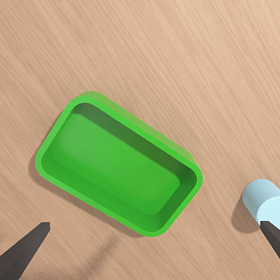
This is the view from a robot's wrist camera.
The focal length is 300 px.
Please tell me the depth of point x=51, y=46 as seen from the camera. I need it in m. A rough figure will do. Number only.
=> 0.32
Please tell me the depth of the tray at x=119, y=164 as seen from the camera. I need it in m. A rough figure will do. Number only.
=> 0.35
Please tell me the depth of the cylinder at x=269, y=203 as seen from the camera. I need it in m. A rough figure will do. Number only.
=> 0.32
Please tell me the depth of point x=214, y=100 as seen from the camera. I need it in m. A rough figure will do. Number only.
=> 0.33
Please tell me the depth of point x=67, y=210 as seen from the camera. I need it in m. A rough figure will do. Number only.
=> 0.37
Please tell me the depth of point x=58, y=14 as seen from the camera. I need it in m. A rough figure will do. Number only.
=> 0.31
